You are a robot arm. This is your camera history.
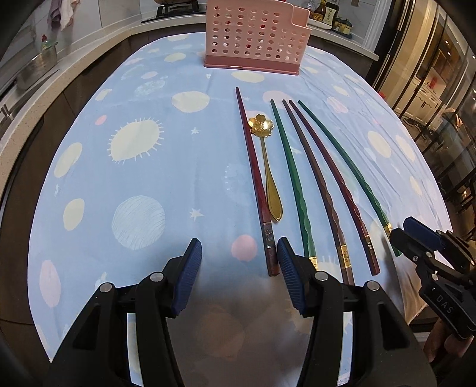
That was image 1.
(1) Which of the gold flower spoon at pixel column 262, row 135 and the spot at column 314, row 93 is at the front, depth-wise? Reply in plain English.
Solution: That's the gold flower spoon at pixel column 262, row 135.
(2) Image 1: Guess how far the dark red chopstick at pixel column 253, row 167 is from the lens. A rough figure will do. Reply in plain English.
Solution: It's 16 cm away.
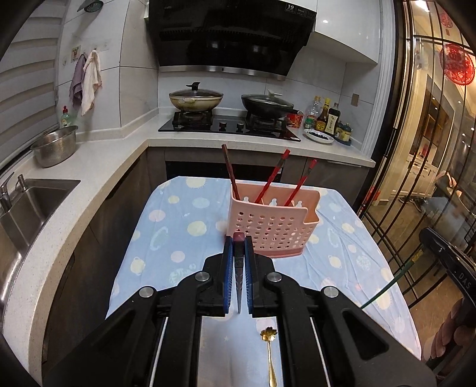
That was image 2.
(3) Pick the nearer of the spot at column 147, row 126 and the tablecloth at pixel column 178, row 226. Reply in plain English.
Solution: It's the tablecloth at pixel column 178, row 226.
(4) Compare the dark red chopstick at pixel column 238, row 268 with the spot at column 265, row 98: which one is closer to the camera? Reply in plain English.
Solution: The dark red chopstick at pixel column 238, row 268 is nearer the lens.
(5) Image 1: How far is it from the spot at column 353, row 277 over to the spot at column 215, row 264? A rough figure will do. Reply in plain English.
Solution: Roughly 12 cm in a straight line.
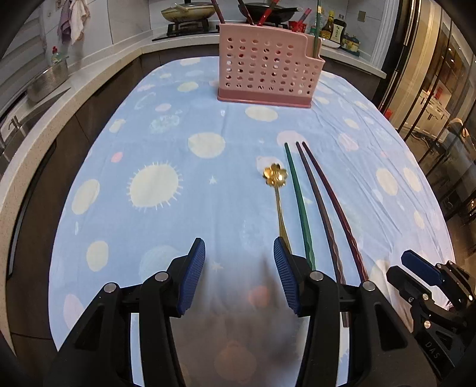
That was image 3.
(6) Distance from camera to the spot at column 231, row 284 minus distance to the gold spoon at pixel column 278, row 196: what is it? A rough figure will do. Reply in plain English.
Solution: That's about -5 cm.
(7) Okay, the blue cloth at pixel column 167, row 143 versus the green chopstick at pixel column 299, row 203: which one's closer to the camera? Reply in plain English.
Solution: Going with the green chopstick.
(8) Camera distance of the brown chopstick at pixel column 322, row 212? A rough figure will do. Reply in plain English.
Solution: About 19 cm from the camera.
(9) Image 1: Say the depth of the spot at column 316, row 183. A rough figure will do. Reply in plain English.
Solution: It's roughly 16 cm from the lens.
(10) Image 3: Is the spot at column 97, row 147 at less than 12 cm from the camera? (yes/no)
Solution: no
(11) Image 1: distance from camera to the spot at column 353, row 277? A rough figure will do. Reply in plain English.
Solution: Approximately 12 cm.
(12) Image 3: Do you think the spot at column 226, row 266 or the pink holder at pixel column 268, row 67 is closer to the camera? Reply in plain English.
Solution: Should be the spot at column 226, row 266.
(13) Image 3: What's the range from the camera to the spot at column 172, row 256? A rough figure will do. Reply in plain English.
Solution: Around 15 cm.
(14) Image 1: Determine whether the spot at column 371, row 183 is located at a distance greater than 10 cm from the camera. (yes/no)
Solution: yes
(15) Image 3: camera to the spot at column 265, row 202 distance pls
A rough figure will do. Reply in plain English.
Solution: Somewhere near 19 cm.
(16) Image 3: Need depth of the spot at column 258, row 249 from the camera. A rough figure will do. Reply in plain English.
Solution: Roughly 16 cm.
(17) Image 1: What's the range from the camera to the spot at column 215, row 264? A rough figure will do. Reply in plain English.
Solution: Estimated at 12 cm.
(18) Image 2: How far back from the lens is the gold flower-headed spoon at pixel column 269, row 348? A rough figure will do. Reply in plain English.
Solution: The camera is 22 cm from the gold flower-headed spoon at pixel column 269, row 348.
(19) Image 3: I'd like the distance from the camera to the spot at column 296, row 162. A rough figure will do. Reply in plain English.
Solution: The spot at column 296, row 162 sits about 23 cm away.
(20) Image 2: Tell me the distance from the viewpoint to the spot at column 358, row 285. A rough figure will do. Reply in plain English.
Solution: Roughly 32 cm.
